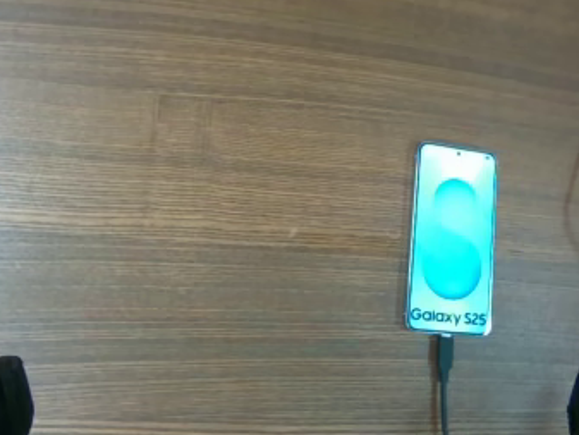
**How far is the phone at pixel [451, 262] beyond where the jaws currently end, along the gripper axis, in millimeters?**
293 millimeters.

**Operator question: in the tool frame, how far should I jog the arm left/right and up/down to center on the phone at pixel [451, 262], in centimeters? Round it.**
Right 11 centimeters and down 17 centimeters.

